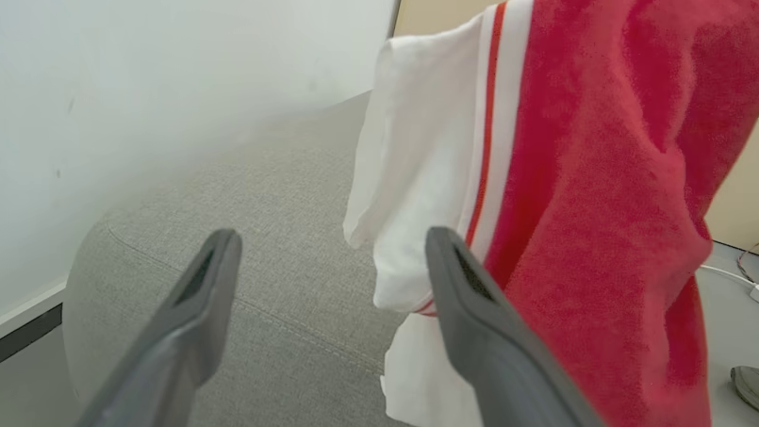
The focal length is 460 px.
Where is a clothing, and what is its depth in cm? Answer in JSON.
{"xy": [619, 69], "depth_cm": 15.6}
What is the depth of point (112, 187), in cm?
73.2
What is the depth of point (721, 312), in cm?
108.6
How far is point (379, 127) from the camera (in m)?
0.212
